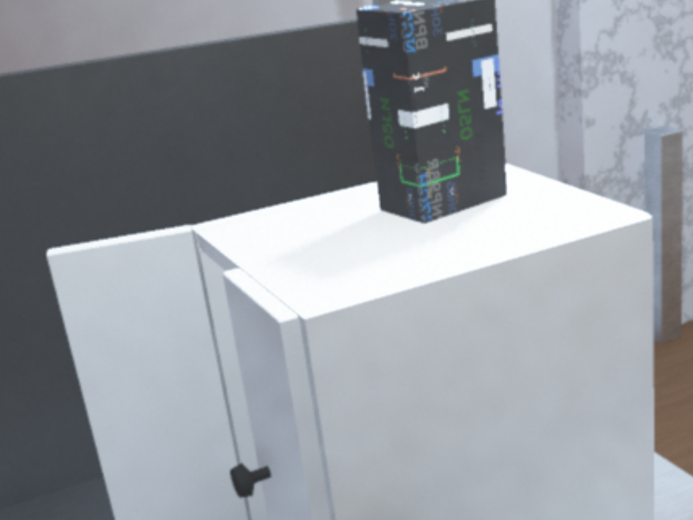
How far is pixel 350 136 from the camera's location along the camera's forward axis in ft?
3.881

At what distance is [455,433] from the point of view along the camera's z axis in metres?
0.766

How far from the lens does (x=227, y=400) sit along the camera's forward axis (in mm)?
955

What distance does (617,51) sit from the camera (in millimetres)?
2730

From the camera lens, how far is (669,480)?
3.305 ft

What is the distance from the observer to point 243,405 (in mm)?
958

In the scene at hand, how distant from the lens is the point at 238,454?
971 millimetres

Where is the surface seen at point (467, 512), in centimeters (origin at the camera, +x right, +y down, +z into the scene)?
(9.4, 19.8, 79.3)

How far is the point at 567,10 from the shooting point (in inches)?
106.11

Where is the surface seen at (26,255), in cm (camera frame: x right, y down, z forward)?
(-31.8, -0.4, 107.5)

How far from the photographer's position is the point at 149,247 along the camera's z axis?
0.899 meters
